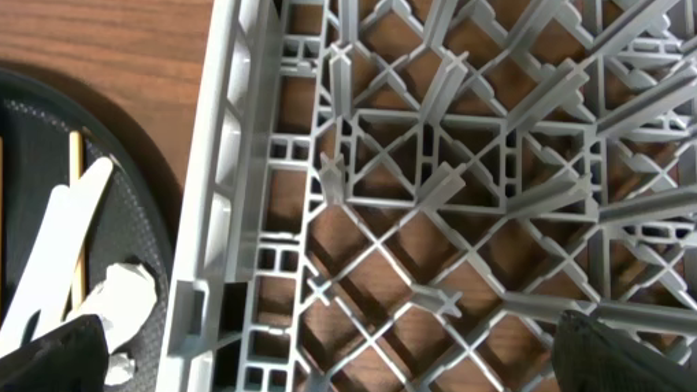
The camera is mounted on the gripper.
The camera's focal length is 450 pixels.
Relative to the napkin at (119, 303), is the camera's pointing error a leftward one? no
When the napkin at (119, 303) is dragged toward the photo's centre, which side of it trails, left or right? left
